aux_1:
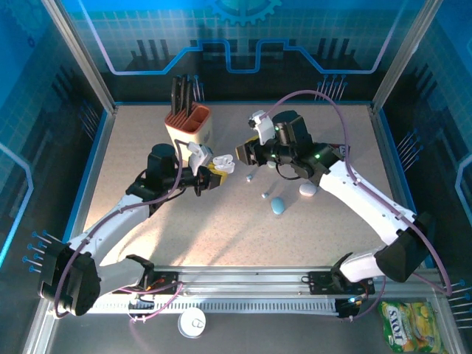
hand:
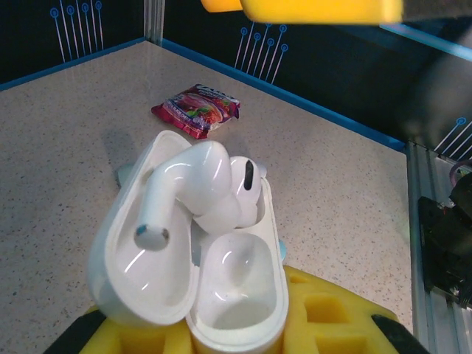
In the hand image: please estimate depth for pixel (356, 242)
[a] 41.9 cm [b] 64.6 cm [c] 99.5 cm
a

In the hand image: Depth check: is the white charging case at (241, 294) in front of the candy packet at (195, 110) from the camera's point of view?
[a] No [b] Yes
b

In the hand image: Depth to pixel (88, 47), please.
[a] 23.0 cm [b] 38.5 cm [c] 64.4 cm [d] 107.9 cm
c

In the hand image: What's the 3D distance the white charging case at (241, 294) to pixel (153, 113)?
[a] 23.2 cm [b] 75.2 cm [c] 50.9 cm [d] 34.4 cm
c

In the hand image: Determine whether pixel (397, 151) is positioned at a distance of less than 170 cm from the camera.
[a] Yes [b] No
a

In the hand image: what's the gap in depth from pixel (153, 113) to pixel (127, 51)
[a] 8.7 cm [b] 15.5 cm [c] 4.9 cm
b

